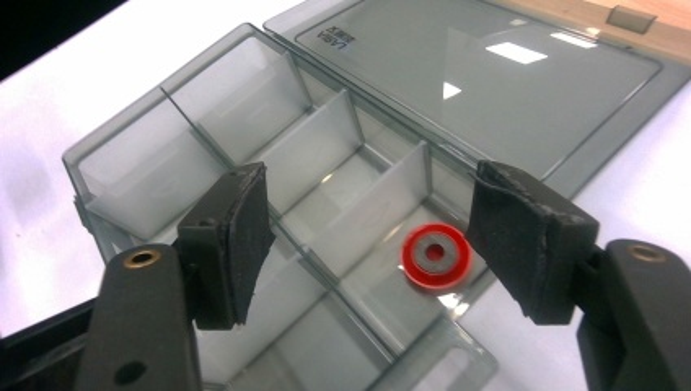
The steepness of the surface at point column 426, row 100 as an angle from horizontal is 0 degrees.
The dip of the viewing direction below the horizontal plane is 57 degrees.
